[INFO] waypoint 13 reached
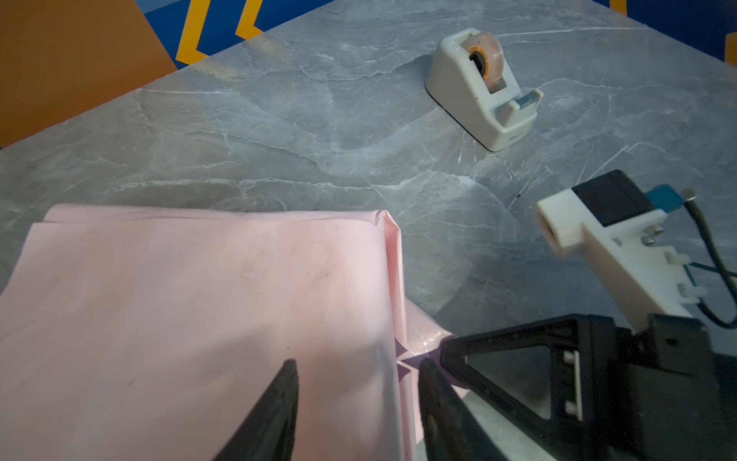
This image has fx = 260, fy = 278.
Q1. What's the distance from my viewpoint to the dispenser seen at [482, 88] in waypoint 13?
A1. 250 mm

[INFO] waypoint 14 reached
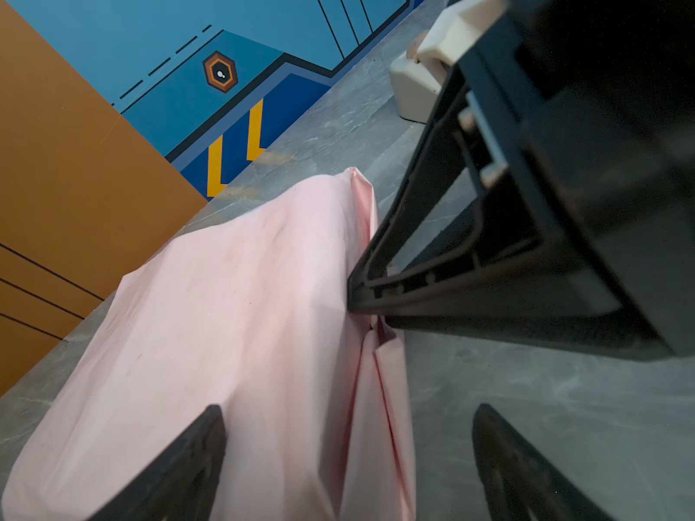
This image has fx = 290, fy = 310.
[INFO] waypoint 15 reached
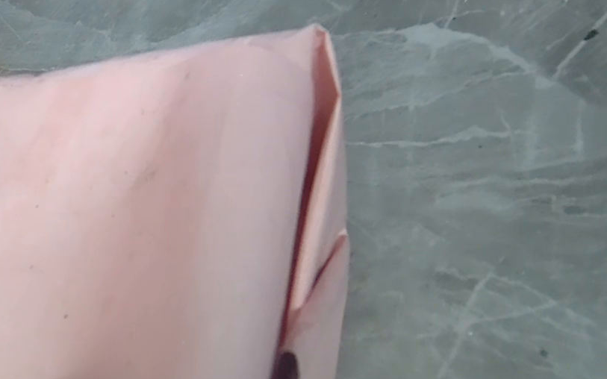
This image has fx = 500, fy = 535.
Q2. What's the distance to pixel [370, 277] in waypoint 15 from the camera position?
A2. 172 mm

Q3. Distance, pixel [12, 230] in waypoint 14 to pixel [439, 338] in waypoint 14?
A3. 502 mm

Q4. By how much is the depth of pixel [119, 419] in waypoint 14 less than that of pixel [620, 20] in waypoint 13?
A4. 231 mm

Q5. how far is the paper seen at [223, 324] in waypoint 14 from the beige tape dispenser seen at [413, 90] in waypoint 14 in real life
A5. 260 mm

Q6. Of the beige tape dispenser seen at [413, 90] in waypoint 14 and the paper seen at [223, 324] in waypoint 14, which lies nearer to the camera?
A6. the paper

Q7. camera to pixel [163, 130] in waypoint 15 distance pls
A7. 109 mm

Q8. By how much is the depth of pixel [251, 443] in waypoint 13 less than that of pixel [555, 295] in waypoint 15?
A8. 102 mm

